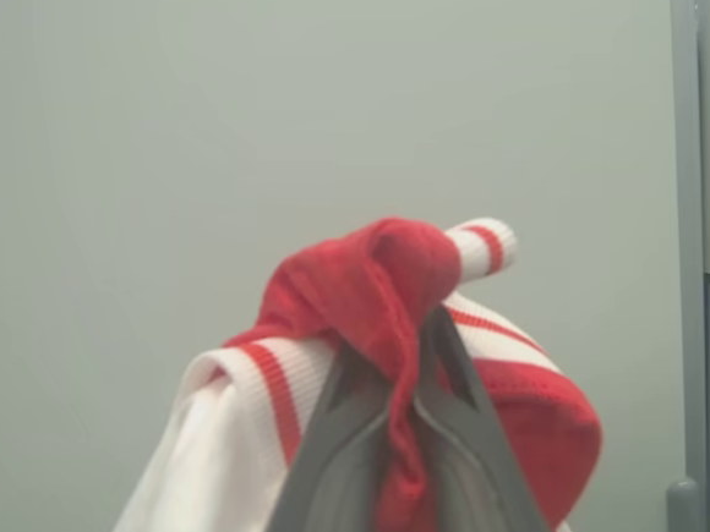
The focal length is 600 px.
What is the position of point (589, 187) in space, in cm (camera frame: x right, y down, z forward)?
(25.2, -8.5, 62.9)

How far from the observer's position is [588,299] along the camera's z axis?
0.651 m

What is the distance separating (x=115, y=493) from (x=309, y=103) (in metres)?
0.471

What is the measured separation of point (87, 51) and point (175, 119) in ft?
0.330

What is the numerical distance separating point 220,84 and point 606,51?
15.48 inches

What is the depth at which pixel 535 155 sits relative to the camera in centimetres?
62.2

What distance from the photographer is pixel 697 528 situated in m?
0.699

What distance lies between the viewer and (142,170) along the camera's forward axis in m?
0.620

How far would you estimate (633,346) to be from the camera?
66.2cm

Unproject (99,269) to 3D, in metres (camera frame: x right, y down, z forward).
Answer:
(-0.258, 0.004, 0.636)

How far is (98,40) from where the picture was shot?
59.7 cm

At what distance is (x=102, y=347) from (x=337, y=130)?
0.333 metres

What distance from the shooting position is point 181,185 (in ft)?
2.045

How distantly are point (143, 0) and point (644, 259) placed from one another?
57.9cm

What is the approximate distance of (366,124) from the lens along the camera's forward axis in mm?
615

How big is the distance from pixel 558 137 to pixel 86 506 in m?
0.650

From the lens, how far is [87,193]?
623 millimetres

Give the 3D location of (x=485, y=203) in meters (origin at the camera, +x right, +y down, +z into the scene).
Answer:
(0.137, -0.066, 0.627)
